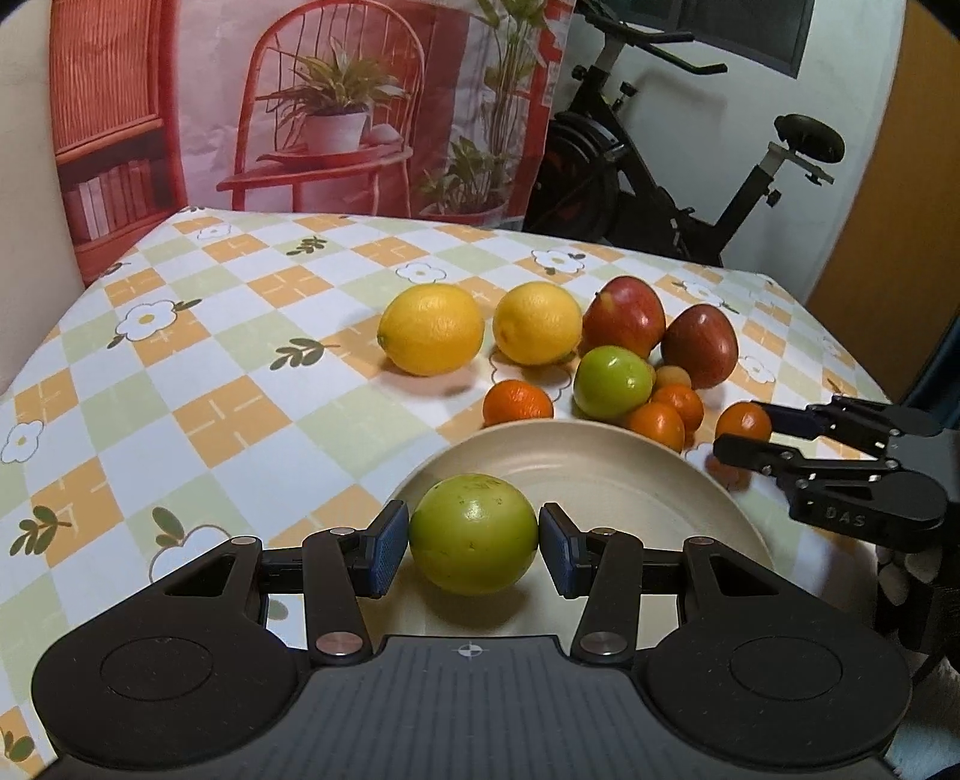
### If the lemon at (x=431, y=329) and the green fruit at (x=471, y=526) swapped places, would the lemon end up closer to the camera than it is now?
yes

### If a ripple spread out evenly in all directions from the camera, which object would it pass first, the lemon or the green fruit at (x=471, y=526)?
the green fruit

